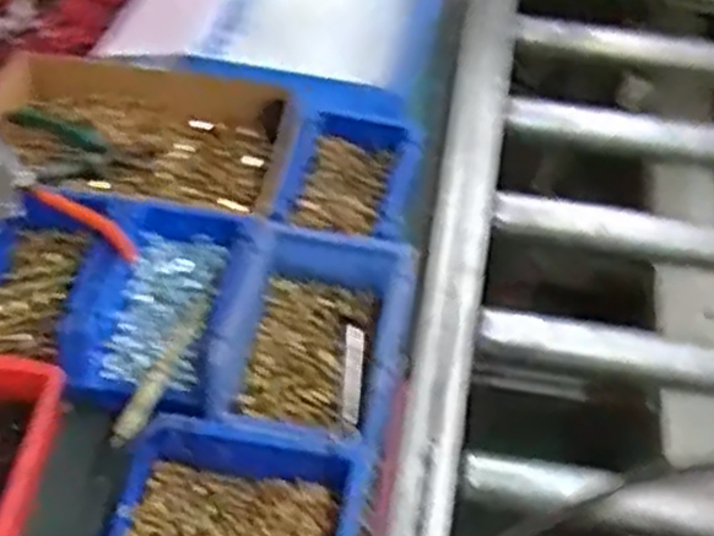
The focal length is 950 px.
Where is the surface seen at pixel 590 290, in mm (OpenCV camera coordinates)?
(327, 31, 1326)

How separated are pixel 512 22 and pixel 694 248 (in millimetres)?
346

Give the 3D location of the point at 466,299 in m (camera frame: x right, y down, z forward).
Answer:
(0.096, 0.028, 0.828)

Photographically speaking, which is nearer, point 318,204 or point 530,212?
point 318,204

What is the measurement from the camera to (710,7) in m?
1.19

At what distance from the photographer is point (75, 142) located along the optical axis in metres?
0.87

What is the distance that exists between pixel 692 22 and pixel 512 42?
27.5 centimetres

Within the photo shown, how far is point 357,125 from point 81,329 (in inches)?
12.19

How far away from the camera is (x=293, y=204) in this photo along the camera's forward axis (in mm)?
781

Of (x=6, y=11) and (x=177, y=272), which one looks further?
(x=6, y=11)

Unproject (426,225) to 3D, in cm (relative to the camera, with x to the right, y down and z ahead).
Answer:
(6.5, -4.0, 89.2)

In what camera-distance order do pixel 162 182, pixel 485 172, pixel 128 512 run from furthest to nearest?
pixel 485 172
pixel 162 182
pixel 128 512

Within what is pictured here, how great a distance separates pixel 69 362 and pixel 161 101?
31.4cm

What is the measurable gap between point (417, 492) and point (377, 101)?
36.3 centimetres

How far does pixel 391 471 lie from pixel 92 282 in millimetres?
262

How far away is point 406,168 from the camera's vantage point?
804 millimetres

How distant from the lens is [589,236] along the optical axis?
38.23 inches

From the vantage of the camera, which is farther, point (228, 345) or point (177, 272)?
point (177, 272)

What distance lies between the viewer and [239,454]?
0.64 metres

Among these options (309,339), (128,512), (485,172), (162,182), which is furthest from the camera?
(485,172)

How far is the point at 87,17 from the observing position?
3.310 feet

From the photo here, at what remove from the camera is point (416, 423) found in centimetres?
73.3

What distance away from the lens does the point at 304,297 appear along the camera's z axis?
2.445 feet
